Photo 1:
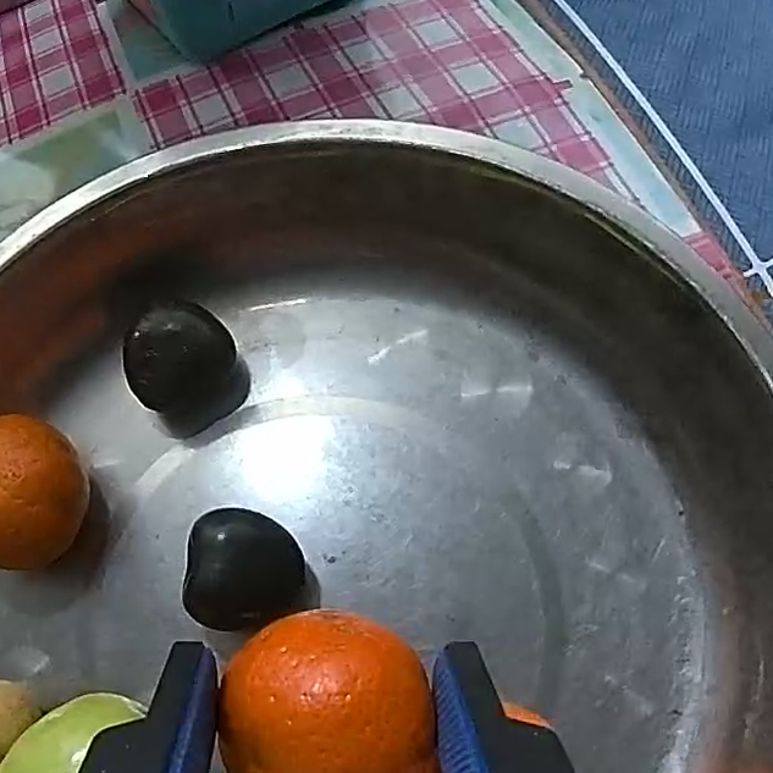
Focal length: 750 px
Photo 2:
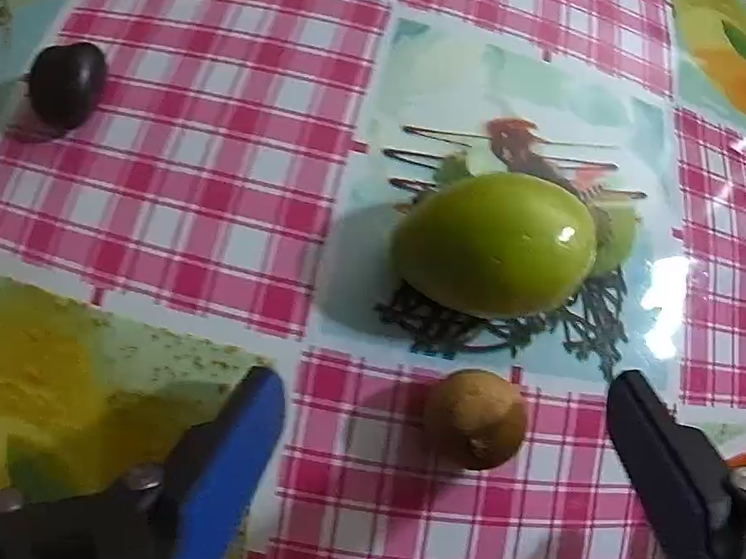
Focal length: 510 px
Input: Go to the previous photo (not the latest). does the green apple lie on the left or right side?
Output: Left
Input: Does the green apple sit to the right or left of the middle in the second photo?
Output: Right
